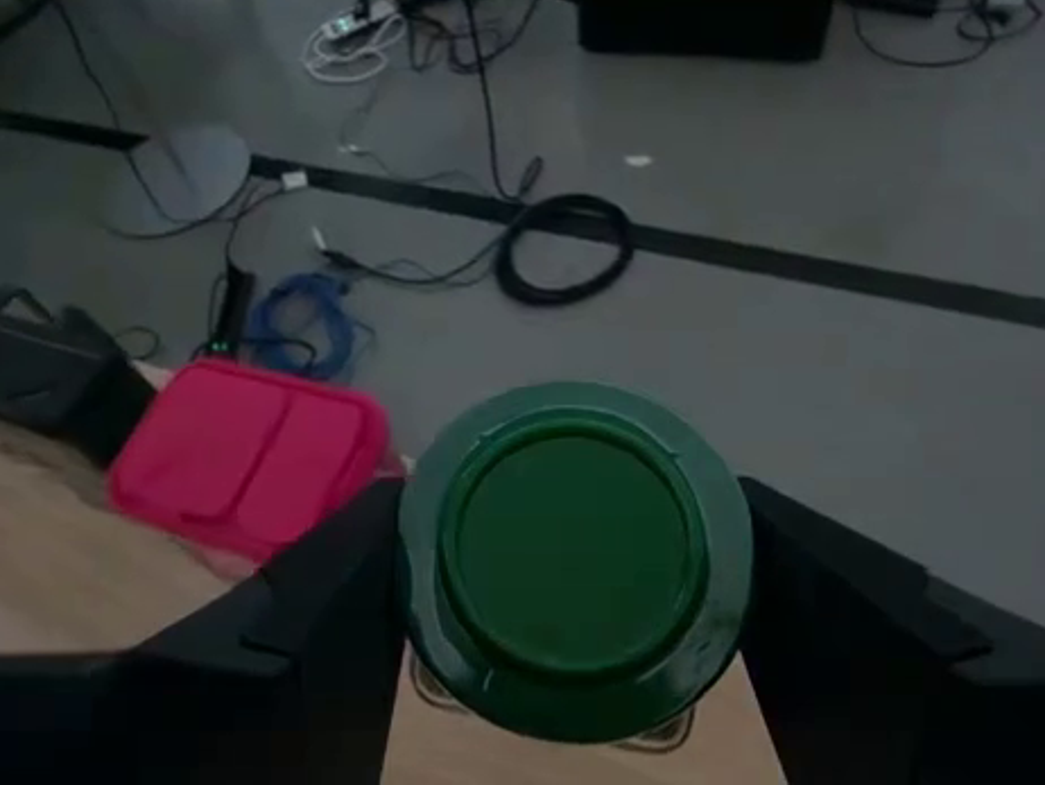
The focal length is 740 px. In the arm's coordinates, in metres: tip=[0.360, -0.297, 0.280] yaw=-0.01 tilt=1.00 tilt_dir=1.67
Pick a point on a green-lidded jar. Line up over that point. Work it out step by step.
Green-lidded jar: pixel (573, 544)
Going straight down, the gripper lands at: (566, 507)
Offset right in the picture ~ 0.002 m
Offset up in the picture ~ -0.014 m
Picture right, in the arm's axes = (cos(yaw), sin(yaw)) = (cos(-0.01), sin(-0.01)) = (1.000, -0.010)
Picture up, in the arm's axes = (-sin(yaw), cos(yaw)) = (0.010, 1.000)
Move = offset right * picture right + offset up * picture up = 0.002 * (1.000, -0.010) + (-0.014) * (0.010, 1.000) = (0.002, -0.014) m
Target = tip + move = (0.360, -0.297) + (0.002, -0.014) = (0.362, -0.311) m
Distance to move = sqrt(0.002**2 + (-0.014)**2) = 0.014 m
Lined up to begin with (within 0.02 m)? 0.014 < 0.02, so yes
